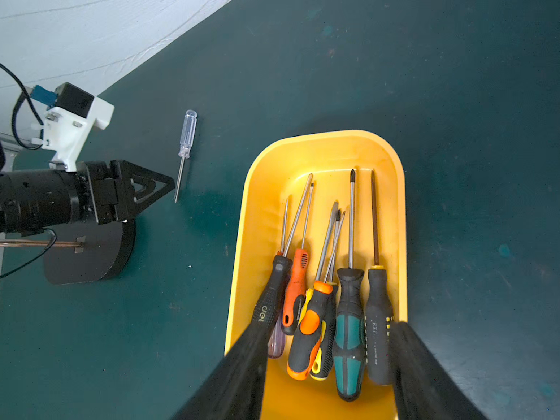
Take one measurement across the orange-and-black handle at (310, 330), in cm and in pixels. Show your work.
True size ≈ 2.6 cm
Edges: (297, 326), (323, 335)
Size in pixels = √((323 - 297)² + (335 - 326)²) = 28 px
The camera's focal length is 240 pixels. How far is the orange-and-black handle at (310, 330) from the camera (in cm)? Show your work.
Depth = focal length × true size / size in pixels = 240 × 2.6 / 28 = 22.3 cm
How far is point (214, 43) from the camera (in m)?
0.458
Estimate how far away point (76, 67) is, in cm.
53.0
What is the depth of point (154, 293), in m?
0.367
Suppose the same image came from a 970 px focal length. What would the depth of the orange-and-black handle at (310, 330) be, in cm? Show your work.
Depth = focal length × true size / size in pixels = 970 × 2.6 / 28 = 90.1 cm
